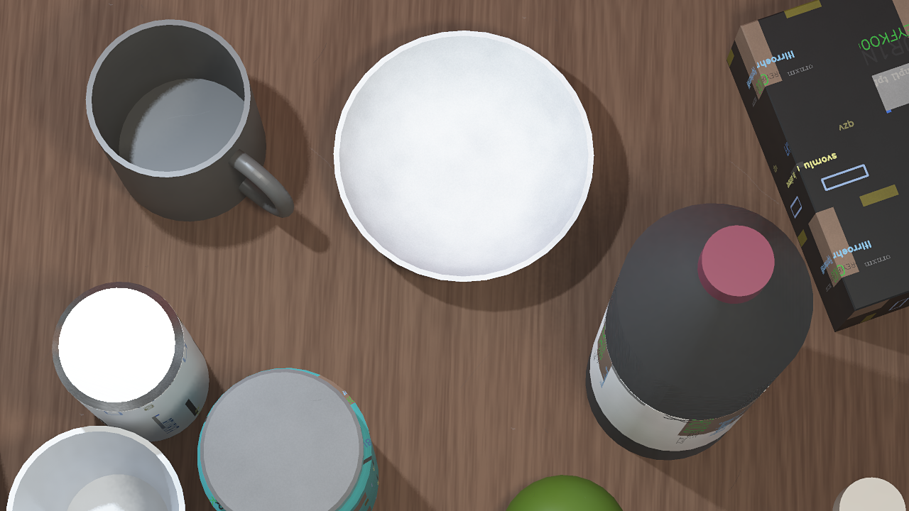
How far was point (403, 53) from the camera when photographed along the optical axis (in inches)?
46.85

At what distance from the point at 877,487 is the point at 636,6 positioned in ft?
1.00

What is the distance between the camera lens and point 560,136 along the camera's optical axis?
119.8cm

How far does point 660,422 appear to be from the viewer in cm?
105.6

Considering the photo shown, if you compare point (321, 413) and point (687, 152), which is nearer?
point (321, 413)

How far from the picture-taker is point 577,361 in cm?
119.1

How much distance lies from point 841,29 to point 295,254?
0.33 meters

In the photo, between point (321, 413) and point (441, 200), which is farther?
point (441, 200)

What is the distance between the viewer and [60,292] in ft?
3.94

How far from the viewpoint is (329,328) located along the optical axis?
119.5 cm

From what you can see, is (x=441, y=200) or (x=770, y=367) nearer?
(x=770, y=367)

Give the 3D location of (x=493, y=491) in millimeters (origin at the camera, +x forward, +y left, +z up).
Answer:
(1175, -21, -129)

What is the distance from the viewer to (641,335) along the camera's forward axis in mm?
949

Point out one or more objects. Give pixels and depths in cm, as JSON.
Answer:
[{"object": "mug", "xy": [181, 123], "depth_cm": 121.7}, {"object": "can", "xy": [131, 360], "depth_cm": 106.7}]

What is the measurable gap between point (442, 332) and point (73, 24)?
0.914 feet

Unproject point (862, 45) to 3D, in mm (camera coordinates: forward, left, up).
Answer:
(1166, -222, 114)

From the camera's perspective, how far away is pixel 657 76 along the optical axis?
1.23m

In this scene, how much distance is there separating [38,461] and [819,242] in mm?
430
